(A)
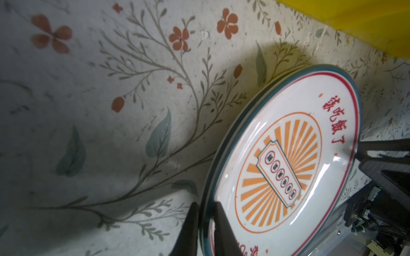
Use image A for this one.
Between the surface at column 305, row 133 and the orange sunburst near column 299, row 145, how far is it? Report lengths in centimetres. 1.3
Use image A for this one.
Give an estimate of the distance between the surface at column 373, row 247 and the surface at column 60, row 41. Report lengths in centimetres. 91.0
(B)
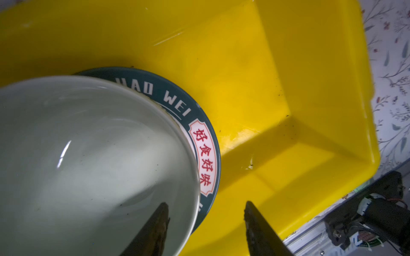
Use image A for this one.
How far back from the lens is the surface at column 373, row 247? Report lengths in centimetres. 51.1
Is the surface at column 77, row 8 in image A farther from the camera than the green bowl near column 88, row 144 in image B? no
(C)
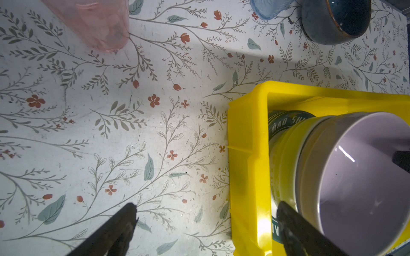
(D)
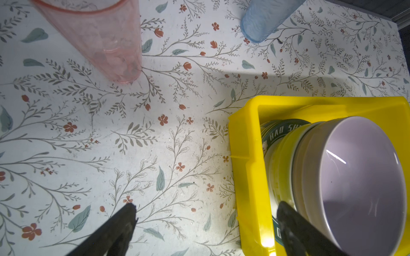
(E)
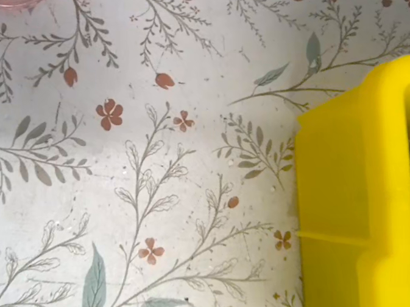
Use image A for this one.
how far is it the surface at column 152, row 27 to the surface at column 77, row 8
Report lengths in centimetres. 3.2
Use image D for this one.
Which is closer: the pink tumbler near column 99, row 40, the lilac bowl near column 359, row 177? pink tumbler
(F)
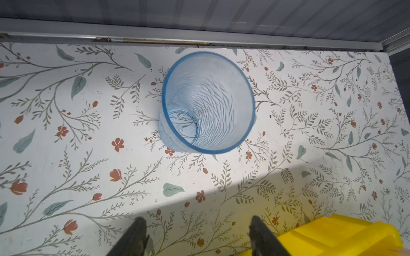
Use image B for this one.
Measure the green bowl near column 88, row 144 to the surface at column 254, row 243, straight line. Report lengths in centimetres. 16.3
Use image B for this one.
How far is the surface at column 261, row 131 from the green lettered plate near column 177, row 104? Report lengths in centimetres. 14.0
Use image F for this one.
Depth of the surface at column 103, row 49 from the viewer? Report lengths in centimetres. 25.2
